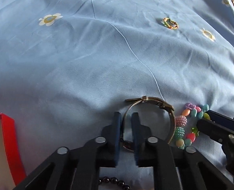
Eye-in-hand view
**Question:** What's the distance to the spot at pixel [140, 97] from the camera position?
**Answer:** about 13.2 cm

**Question:** Please compute the straight-line distance between the spot at pixel [93, 29] and the spot at pixel [149, 175].
**Answer:** about 19.7 cm

**Question:** What's the depth to the spot at pixel [168, 54]?
**Answer:** about 15.3 cm

**Question:** Need to know if the spot at pixel [93, 29] is further from the camera than the spot at pixel [86, 2]. Reply YES or NO.
**Answer:** NO

**Question:** Please determine how far apart the spot at pixel [86, 2] and the spot at pixel [168, 54] are.
**Answer:** about 18.5 cm

